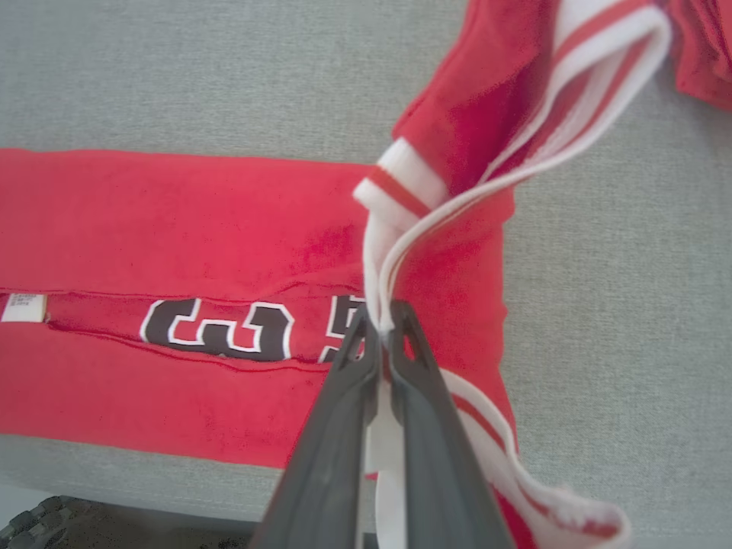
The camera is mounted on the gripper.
the small white tag near (24,306) depth	226mm
depth of the garment near (136,221)	218mm
camera-to-point (262,377) distance	195mm
point (198,303) distance from viewpoint	211mm
point (238,93) z distance from camera	235mm
camera range to point (40,468)	227mm
